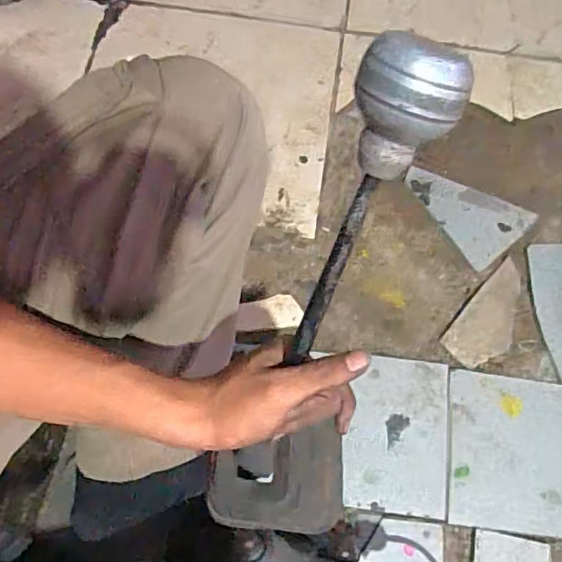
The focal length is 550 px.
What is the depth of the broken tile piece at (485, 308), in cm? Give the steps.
Endpoints: (519, 273), (452, 356)
Real size ≈ 15.0 cm
Size in the image = √((519 − 452)² + (356 − 273)²) = 107 px
Depth = focal length × real size / size in the image = 550 × 15.0 / 107 = 77.1 cm
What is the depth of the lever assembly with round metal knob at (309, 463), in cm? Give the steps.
Endpoints: (416, 34), (262, 530)
Real size ≈ 30.7 cm
Size in the image = √((416 − 262)² + (530 − 34)²) = 519 px
Depth = focal length × real size / size in the image = 550 × 30.7 / 519 = 32.5 cm
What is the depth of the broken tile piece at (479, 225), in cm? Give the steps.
Endpoints: (410, 166), (493, 263)
Real size ≈ 19.0 cm
Size in the image = √((493 − 410)² + (263 − 166)²) = 128 px
Depth = focal length × real size / size in the image = 550 × 19.0 / 128 = 81.6 cm
